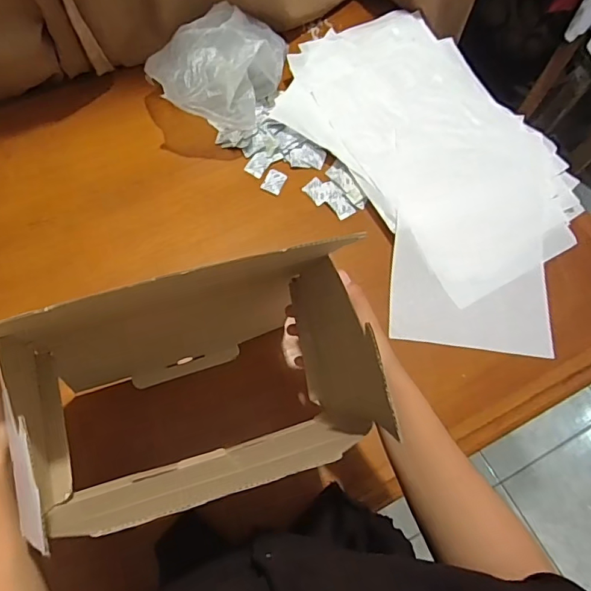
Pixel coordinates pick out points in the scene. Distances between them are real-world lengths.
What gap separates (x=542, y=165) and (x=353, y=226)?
29.7 cm

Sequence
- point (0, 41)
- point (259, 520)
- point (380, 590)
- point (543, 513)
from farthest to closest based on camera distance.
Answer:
point (543, 513)
point (0, 41)
point (259, 520)
point (380, 590)

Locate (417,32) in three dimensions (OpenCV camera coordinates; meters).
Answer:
(0.195, -0.438, 0.814)

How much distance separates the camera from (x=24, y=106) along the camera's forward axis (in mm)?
715

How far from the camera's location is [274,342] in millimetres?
616

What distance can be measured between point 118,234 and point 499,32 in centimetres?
162.3

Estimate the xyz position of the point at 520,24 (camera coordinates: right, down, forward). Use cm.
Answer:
(70.5, -87.4, 161.8)

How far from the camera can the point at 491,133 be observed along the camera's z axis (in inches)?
30.35

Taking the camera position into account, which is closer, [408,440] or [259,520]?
[408,440]

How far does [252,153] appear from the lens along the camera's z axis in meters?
0.726

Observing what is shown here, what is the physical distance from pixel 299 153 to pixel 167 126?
214mm

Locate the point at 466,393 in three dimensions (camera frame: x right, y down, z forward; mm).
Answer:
(207, 122, 627)

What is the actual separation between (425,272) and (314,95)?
0.321 m

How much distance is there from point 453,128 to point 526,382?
398mm

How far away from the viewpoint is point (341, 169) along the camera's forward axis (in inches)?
28.50

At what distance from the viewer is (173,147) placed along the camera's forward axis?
0.715m

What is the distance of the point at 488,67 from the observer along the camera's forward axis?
1791 millimetres

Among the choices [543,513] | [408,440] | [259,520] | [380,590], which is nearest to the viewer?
[380,590]

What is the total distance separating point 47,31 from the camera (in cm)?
62.4

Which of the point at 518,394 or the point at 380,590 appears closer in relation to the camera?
the point at 380,590

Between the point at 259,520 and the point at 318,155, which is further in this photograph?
the point at 318,155

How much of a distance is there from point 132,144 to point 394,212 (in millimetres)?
408

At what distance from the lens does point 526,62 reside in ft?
5.438
